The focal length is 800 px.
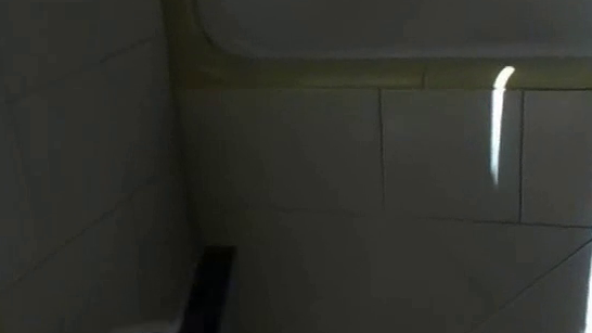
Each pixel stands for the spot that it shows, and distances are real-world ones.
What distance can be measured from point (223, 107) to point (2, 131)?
21.8 cm

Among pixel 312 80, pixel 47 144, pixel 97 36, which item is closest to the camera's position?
pixel 47 144

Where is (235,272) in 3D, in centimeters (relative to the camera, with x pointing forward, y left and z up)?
(72.0, 5.5, -9.7)

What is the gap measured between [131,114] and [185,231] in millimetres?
137

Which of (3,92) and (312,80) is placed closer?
(3,92)

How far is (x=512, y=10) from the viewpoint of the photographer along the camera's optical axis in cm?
73.1

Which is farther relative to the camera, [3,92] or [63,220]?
[63,220]

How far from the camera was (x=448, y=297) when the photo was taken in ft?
2.165

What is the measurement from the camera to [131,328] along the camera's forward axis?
0.633m

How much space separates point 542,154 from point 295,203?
205 millimetres

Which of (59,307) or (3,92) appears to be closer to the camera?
(3,92)

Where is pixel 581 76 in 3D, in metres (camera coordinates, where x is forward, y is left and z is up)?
(0.575, -0.205, 0.065)

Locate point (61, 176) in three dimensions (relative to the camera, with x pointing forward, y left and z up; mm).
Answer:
(539, 159, -7)

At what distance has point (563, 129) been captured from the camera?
584 millimetres

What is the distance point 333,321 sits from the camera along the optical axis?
704 millimetres

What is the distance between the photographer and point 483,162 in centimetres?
61.1

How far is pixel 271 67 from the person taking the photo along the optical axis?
0.651m

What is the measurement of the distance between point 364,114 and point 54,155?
0.783 ft

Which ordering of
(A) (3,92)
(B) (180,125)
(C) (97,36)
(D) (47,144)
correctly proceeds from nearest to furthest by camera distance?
(A) (3,92) → (D) (47,144) → (C) (97,36) → (B) (180,125)

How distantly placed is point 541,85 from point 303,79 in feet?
0.601

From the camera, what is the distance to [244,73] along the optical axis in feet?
2.153

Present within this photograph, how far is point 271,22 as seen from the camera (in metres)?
0.691

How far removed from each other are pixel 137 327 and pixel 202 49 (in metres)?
0.234
